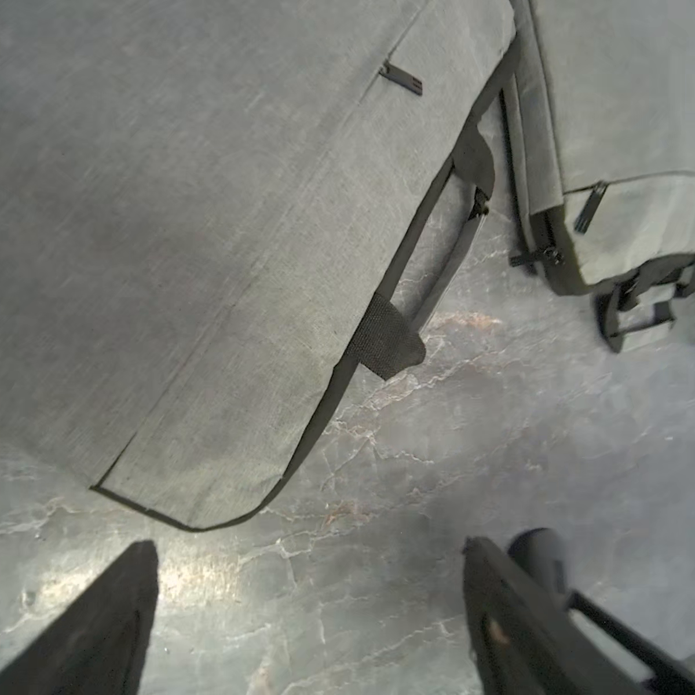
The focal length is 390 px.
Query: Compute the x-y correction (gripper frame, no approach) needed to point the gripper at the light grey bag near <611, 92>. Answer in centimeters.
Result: 22.9 centimeters to the right, then 11.3 centimeters up
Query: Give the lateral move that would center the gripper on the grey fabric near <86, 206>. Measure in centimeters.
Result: 7.7 centimeters to the left
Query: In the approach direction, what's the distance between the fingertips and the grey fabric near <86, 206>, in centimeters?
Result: around 8.3 centimeters
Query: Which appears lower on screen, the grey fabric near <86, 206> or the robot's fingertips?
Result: the robot's fingertips
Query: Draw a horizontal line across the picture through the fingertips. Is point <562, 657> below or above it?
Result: below
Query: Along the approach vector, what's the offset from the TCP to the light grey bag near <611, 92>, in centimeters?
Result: around 27.2 centimeters
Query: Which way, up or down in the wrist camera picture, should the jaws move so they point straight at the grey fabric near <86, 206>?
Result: up
